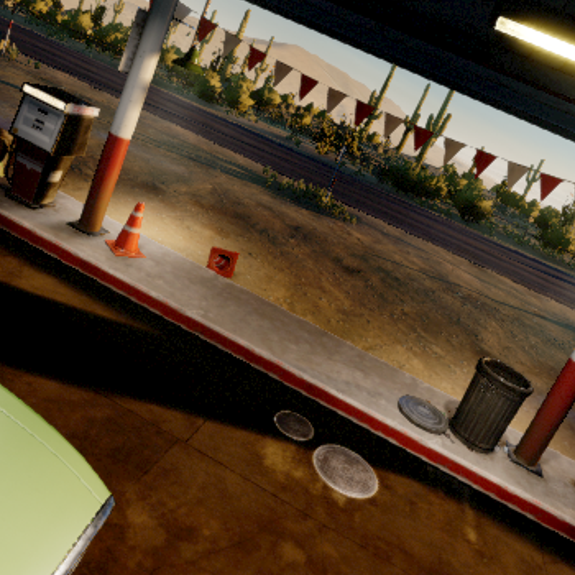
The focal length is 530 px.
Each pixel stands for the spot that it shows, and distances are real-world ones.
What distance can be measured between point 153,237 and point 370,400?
14.5 ft

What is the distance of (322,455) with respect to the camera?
17.2 feet

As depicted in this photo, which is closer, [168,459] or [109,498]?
[109,498]

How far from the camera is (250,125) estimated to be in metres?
28.6

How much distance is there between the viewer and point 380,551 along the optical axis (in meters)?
4.43

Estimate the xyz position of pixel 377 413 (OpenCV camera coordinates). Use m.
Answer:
(1.01, 1.37, 5.94)

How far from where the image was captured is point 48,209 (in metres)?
7.45

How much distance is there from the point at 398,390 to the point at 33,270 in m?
4.54

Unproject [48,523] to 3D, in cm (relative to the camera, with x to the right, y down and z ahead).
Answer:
(-105, 103, 255)

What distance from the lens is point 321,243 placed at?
11645 mm

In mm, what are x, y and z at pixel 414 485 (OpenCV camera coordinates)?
(1287, 1942, 5379)

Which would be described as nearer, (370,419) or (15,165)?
(370,419)

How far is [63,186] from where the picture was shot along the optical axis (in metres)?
9.05

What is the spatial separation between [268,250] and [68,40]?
28.5 m

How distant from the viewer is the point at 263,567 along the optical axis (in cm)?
388

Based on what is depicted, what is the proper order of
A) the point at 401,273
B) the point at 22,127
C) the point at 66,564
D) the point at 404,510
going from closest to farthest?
1. the point at 66,564
2. the point at 404,510
3. the point at 22,127
4. the point at 401,273

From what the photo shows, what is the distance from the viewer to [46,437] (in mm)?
2899

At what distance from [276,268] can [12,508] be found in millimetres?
7089

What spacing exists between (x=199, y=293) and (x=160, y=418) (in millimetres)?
2345

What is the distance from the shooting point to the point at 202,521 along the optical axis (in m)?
4.04

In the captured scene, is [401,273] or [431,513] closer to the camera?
[431,513]

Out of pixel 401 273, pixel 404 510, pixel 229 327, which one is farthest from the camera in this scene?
pixel 401 273

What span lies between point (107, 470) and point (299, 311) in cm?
443
